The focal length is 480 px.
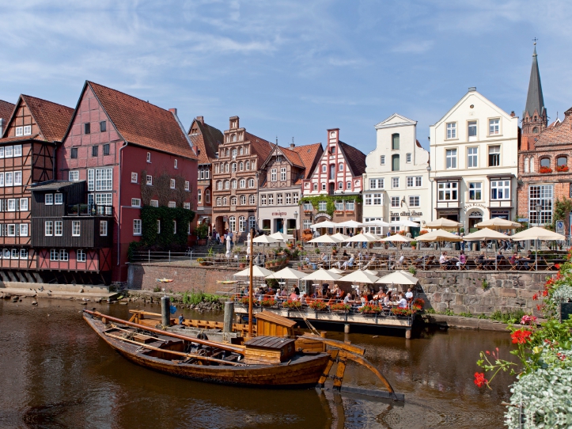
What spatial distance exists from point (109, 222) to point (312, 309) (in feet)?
70.4

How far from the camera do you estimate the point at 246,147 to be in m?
53.6

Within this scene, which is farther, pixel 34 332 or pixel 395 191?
pixel 395 191

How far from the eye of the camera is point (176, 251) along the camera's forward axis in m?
45.7

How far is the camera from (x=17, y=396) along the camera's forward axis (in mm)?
16460

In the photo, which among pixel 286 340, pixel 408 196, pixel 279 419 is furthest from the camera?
pixel 408 196

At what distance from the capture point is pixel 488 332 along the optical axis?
78.9 ft

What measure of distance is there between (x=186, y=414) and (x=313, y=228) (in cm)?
2701

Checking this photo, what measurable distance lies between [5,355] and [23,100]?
2827cm

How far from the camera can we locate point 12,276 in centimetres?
4185

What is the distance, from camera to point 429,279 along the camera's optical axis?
27.6 m

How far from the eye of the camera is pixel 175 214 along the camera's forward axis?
44.9m

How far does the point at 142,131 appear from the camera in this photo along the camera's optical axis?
43677 mm

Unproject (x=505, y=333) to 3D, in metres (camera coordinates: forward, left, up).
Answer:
(23.91, -11.05, -6.01)

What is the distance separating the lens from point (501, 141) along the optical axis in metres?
39.6

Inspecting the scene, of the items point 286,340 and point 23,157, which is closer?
point 286,340

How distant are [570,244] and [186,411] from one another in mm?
29190

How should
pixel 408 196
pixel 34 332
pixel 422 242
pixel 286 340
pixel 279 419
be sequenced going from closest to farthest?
pixel 279 419
pixel 286 340
pixel 34 332
pixel 422 242
pixel 408 196

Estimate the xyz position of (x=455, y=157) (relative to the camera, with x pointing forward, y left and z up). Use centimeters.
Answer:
(4153, -1481, 502)

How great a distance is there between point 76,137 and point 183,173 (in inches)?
398

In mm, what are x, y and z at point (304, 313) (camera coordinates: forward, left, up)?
(25272, -966, -5269)

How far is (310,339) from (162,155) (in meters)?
31.5

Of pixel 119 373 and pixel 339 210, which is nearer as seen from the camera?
pixel 119 373
